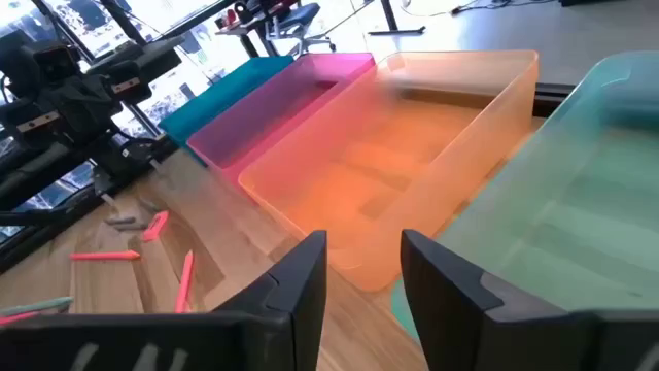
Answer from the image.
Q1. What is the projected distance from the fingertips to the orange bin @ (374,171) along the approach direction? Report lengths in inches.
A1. I'd say 10.1 in.

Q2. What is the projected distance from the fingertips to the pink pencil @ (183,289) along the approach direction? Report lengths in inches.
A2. I'd say 7.6 in.

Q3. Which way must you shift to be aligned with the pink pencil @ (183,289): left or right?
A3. The pink pencil @ (183,289)? left.

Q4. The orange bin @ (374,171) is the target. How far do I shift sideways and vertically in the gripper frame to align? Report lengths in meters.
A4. Shift 0.031 m right and 0.059 m down.

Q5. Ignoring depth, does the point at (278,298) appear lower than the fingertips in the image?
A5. Yes.

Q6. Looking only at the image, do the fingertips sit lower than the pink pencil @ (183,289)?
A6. No.

